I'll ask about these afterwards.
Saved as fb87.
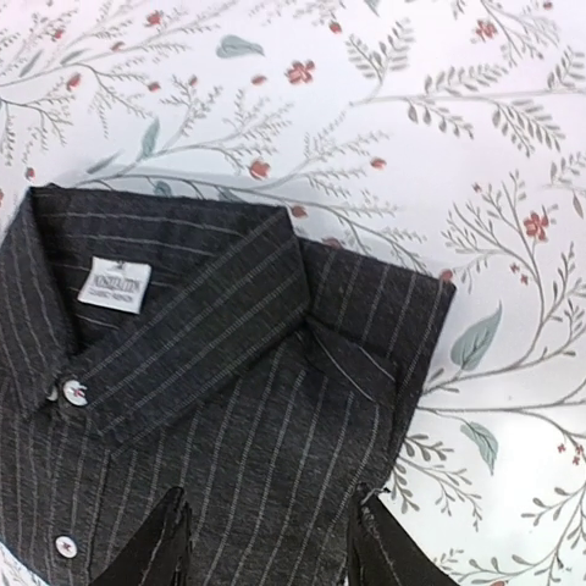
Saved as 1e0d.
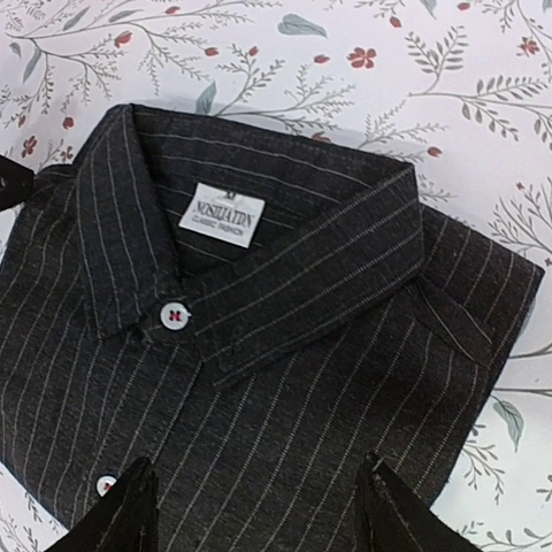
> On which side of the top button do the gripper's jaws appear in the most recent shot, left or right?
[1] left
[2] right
[2] right
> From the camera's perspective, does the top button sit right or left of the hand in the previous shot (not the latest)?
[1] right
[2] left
[2] left
